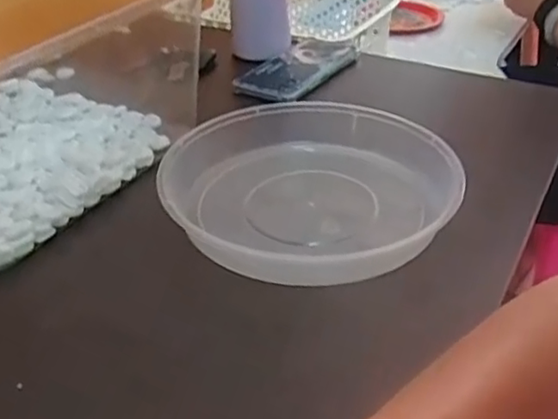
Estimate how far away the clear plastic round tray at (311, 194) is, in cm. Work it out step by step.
Edges: (157, 194), (464, 194)
True span ≈ 24.6 cm
Span in pixels = 464 - 157 = 307 px
Focal length ≈ 650 px
Depth = focal length * true span / span in pixels = 650 * 24.6 / 307 = 52.1 cm
